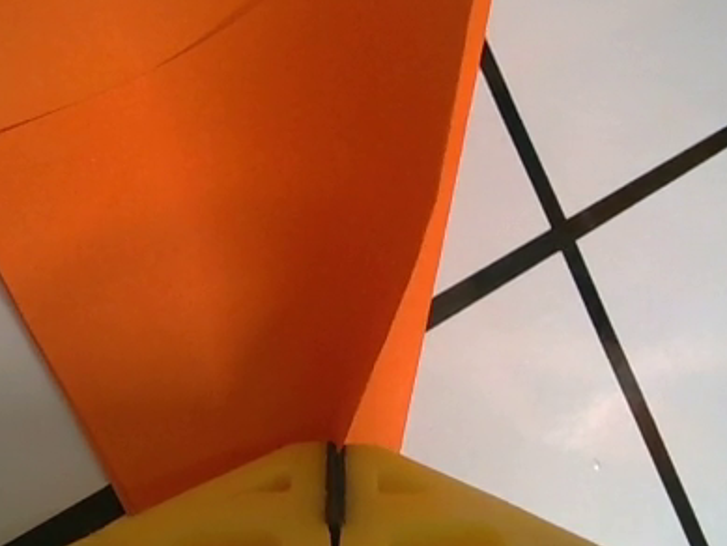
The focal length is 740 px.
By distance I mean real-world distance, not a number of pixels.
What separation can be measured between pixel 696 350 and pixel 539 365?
38 millimetres

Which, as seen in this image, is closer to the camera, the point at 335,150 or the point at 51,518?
the point at 51,518

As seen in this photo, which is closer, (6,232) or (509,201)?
(6,232)

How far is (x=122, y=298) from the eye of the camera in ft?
0.296

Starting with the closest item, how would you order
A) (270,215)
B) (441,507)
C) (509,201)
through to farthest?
(441,507) → (270,215) → (509,201)

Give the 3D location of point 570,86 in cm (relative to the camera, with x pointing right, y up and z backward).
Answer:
(3.7, 3.4, -13.3)

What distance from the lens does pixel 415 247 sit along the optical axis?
0.110 m

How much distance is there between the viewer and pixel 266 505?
0.077 meters

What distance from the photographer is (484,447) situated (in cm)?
11.4

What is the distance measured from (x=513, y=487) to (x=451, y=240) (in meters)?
0.038

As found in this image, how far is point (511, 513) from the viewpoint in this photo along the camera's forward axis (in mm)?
77

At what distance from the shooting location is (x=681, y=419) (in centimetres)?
13.6

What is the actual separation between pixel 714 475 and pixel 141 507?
10.3cm

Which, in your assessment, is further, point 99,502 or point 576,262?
point 576,262

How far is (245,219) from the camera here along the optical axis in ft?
0.323

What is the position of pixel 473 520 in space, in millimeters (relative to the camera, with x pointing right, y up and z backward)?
(11, -24, -75)

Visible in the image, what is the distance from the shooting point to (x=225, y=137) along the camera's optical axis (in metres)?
0.098

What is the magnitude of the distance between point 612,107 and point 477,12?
3.3 cm

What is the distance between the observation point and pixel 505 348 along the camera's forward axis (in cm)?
11.8

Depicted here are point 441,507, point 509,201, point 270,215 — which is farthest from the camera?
point 509,201

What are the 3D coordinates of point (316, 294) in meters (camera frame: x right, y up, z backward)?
(-0.006, -0.003, -0.102)

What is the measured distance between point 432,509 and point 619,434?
0.206 feet

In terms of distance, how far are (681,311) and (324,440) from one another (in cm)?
7.6
